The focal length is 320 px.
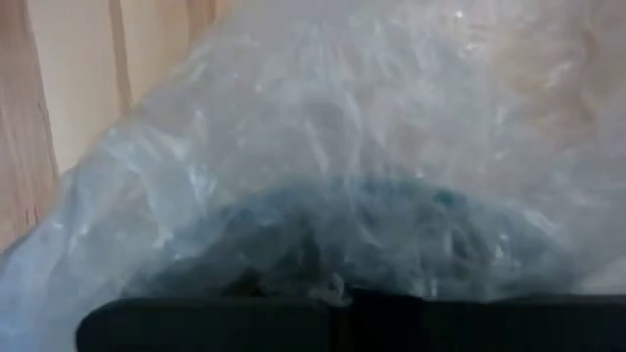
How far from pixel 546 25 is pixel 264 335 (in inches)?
5.82

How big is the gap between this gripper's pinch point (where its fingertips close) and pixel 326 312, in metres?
0.076

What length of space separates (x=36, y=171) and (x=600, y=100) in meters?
0.239

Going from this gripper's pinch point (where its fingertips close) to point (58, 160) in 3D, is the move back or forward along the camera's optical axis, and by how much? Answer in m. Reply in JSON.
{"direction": "forward", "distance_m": 0.029}

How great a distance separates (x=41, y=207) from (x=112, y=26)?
0.089 metres

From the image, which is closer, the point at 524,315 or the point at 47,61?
the point at 524,315

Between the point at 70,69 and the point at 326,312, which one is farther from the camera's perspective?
the point at 70,69

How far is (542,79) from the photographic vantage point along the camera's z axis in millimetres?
126

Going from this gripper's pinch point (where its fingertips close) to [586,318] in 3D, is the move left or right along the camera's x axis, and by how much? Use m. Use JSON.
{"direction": "right", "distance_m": 0.019}

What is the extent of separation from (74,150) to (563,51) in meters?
0.205

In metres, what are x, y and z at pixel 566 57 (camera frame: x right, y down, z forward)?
(0.100, -0.047, 0.123)

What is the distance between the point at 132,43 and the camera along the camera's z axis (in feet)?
0.411

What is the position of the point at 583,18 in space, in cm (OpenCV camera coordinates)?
(10.2, -6.0, 11.9)

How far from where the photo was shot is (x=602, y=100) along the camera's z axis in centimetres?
12.6

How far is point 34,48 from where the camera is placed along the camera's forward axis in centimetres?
12.7

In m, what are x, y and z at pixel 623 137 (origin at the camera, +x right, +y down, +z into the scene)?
(0.126, -0.016, 0.127)

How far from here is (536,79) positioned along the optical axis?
0.127 meters

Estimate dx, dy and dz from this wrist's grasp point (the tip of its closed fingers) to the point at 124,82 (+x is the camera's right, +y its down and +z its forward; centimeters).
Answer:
(-8.8, -5.7, 2.0)

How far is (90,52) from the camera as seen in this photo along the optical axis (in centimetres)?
12.7

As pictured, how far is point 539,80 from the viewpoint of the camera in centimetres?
12.7

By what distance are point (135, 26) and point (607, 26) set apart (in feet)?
0.597

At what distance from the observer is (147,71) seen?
0.128m

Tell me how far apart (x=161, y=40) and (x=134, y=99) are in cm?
2.7

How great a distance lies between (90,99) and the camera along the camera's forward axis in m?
0.131
